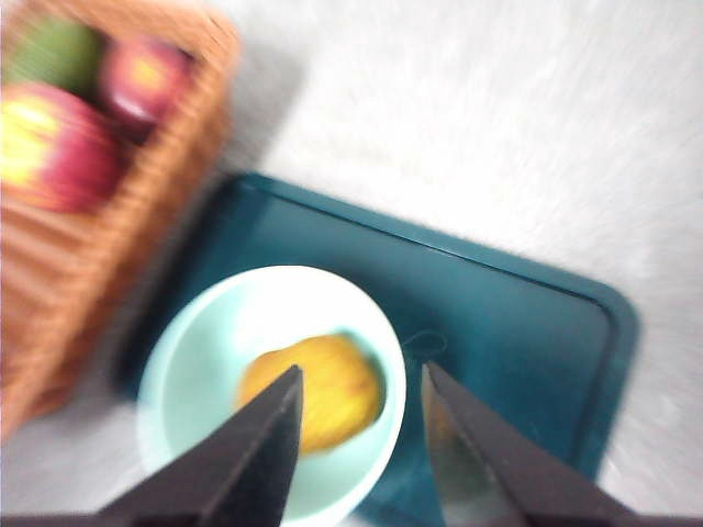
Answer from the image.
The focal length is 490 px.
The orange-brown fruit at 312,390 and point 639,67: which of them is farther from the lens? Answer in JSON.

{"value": "point 639,67"}

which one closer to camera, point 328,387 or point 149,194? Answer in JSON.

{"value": "point 328,387"}

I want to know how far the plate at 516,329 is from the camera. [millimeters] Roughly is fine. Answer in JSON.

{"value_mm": 267}

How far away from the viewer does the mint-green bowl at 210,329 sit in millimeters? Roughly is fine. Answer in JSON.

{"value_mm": 255}

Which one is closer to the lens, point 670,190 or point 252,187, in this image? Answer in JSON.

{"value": "point 670,190"}

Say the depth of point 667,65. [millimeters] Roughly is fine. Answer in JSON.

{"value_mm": 310}

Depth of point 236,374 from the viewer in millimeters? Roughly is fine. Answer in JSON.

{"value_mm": 274}

